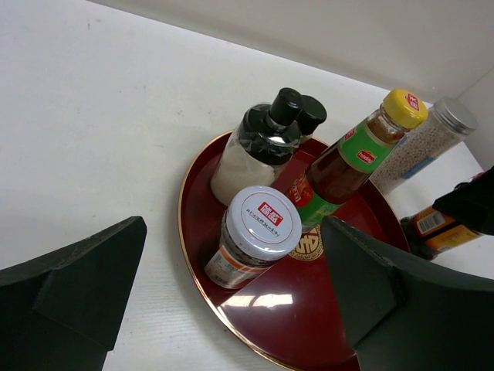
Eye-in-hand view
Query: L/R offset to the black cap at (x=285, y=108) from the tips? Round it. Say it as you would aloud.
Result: Right by four centimetres
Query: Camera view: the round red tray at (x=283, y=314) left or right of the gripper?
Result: Right
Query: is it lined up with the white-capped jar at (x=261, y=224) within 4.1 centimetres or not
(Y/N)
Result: N
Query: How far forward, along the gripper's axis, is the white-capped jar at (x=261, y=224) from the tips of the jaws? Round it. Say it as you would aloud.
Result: Four centimetres
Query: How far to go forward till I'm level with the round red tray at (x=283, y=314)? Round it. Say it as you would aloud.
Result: One centimetre
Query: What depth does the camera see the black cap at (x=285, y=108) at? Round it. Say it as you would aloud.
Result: Twenty-five centimetres
